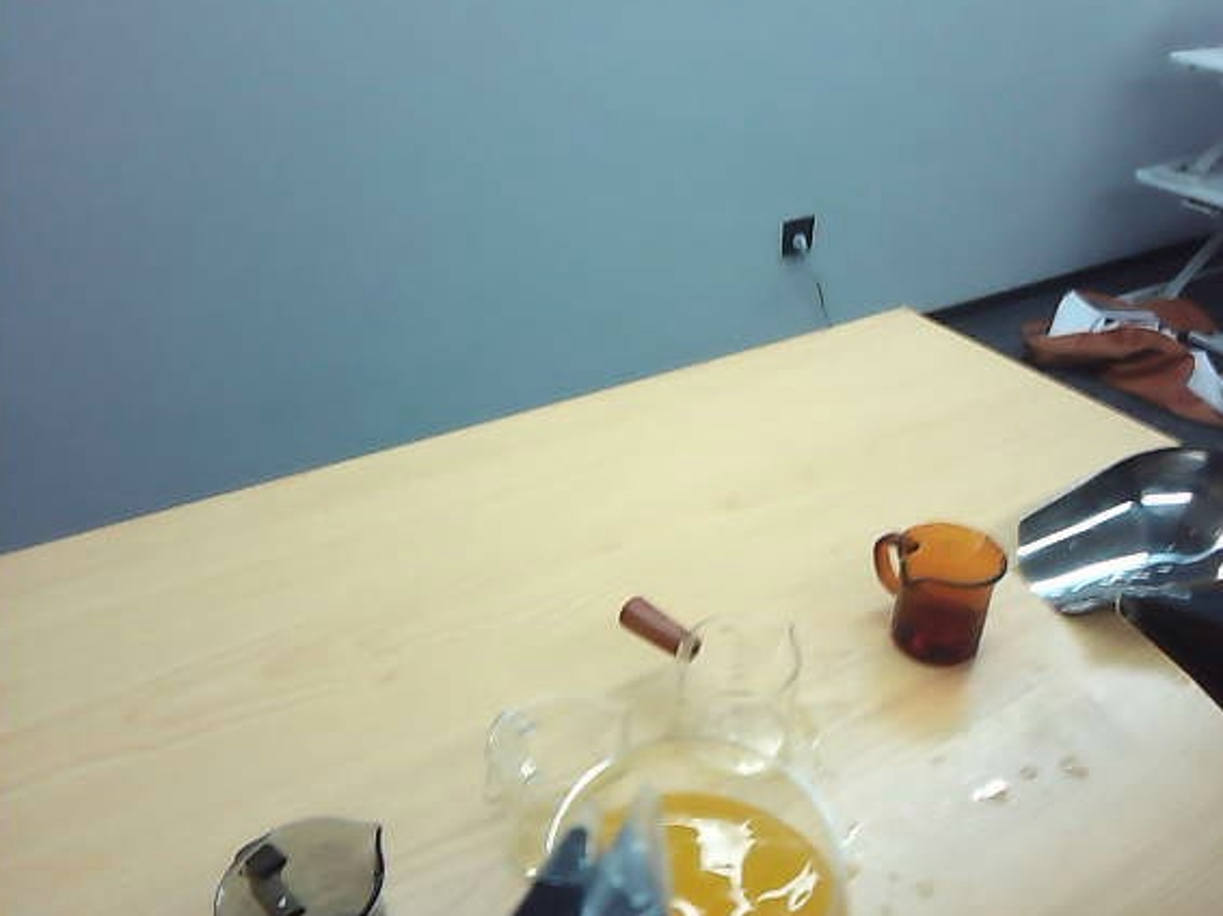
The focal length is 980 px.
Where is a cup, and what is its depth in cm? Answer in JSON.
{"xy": [941, 569], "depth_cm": 52.7}
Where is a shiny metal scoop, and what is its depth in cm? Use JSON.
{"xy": [1176, 517], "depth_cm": 63.2}
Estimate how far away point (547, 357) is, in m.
2.102
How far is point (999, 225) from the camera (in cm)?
273.0
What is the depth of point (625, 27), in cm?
183.1
